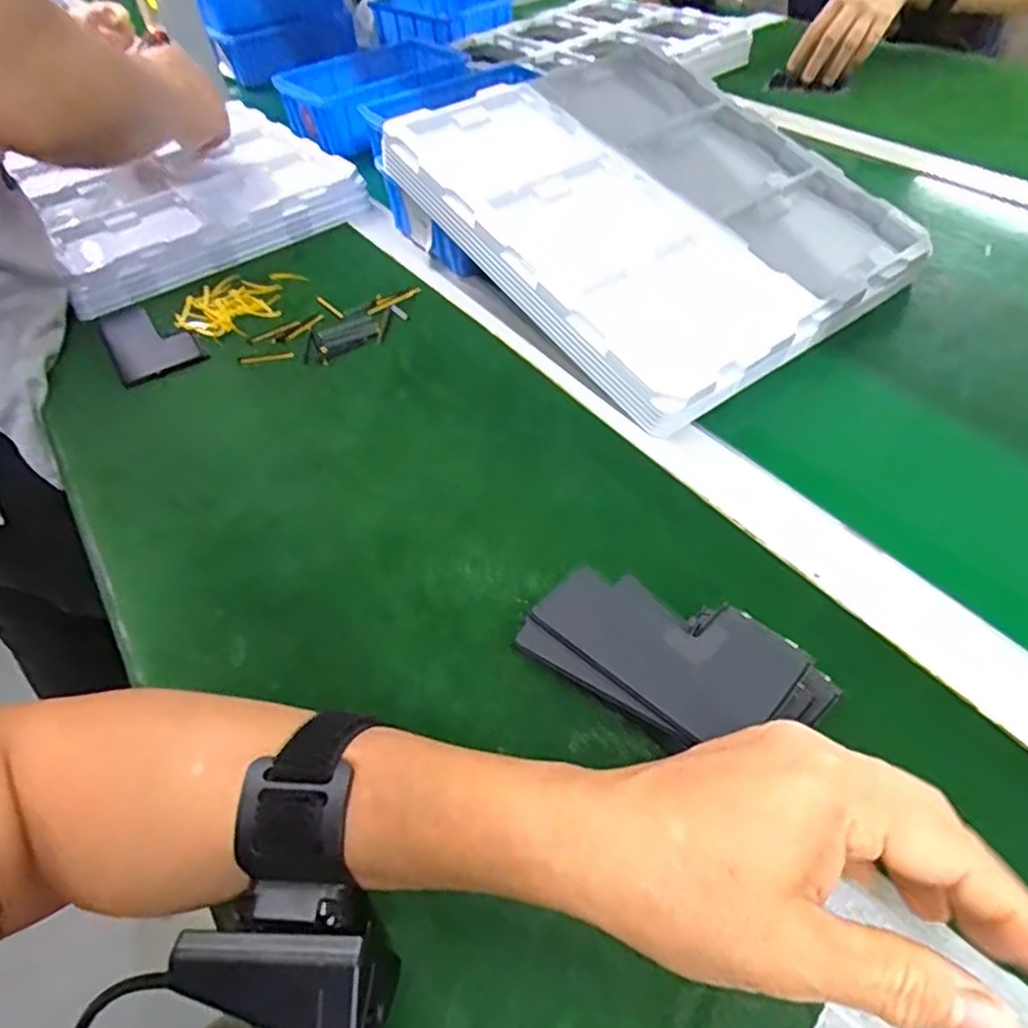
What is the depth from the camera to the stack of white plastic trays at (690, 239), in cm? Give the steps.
Opposite edges: (383, 129), (928, 253)
Physical span across the line of sight ≈ 41.7 cm
Apparent span = sqrt((928 - 383)^2 + (253 - 129)^2) = 559 px
Focal length ≈ 670 px
Depth = focal length * physical span / apparent span = 670 * 41.7 / 559 = 50.0 cm
